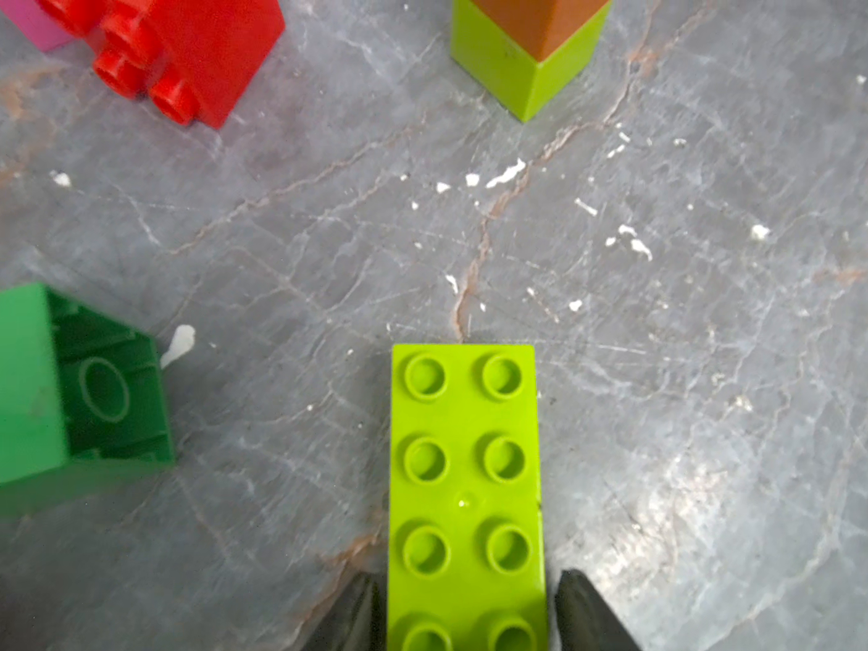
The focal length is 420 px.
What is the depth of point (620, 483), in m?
0.108
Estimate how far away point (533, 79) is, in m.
0.112
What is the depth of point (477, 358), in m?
0.091
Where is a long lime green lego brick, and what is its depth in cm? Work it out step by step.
Location: (468, 606)
Opposite edges: (389, 518), (541, 518)
Size in pixels = 541 - 389 = 152 px
True size: about 3.1 cm
Distance from the camera = focal length * true size / size in pixels = 420 * 3.1 / 152 = 8.6 cm
